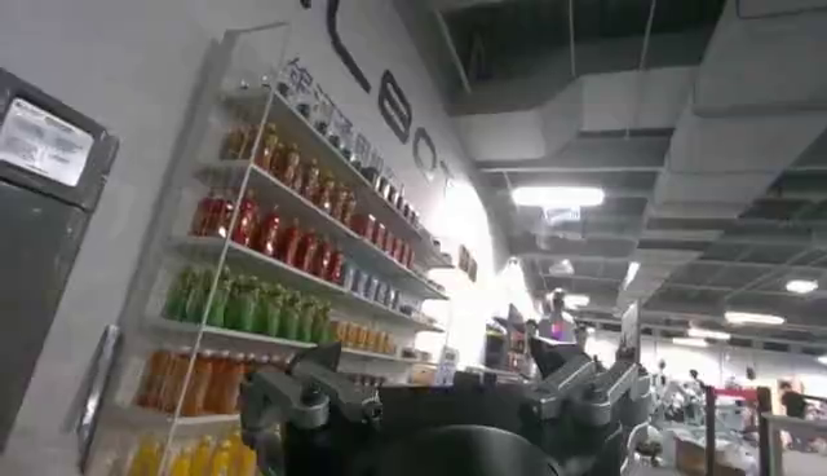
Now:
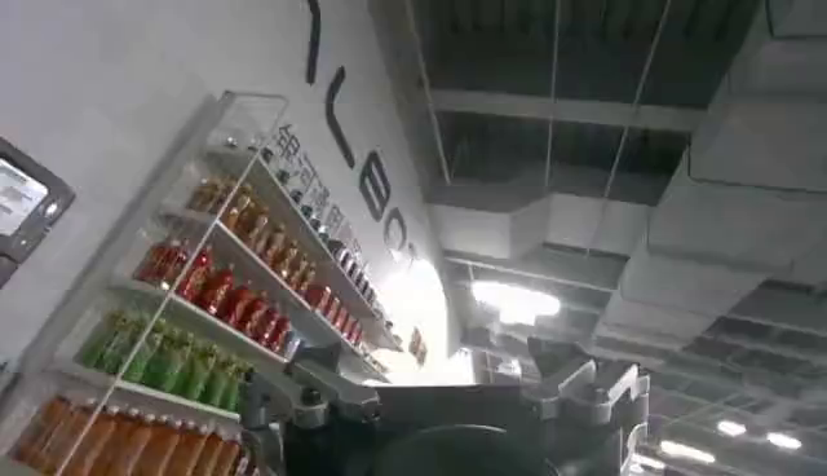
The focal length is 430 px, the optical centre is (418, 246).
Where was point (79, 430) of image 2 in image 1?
[184, 373]
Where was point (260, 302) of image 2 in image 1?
[310, 238]
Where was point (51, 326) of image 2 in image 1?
[133, 290]
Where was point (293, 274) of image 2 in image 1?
[336, 207]
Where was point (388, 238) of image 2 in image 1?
[418, 159]
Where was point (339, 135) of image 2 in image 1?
[348, 59]
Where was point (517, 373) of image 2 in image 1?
[569, 272]
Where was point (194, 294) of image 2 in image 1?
[248, 239]
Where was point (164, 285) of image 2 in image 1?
[220, 234]
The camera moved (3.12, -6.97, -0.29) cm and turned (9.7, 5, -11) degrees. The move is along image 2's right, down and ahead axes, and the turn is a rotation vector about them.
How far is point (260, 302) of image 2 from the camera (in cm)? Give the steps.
In image 1: (310, 238)
Lens distortion: small
Without the rotation = (310, 238) rotated by (-9.7, -5, 11) degrees = (265, 287)
Disparity in y = 287 - 302 = -15 px
Pixels from centre = 287 - 246 = 41 px
Depth = (focal length × move down - pixels from centre × move ahead) / disparity = (430 × (-6.97) - 41 × (-0.29)) / (-15) = (-2997.1 - (-11.89)) / (-15) = -2985.21 / (-15) = 199.0 cm
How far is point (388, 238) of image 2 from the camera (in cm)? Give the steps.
In image 1: (418, 159)
Lens distortion: small
Without the rotation = (418, 159) rotated by (-9.7, -5, 11) degrees = (390, 230)
Disparity in y = 230 - 238 = -8 px, too small to triangulate
Estimated depth ≈ 406.7 cm
